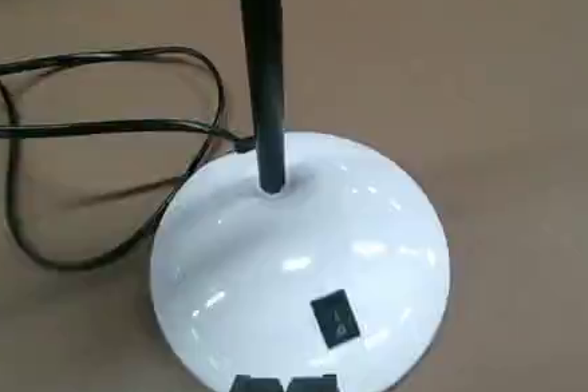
Compared to 2.8 cm, is the switch wider?

no

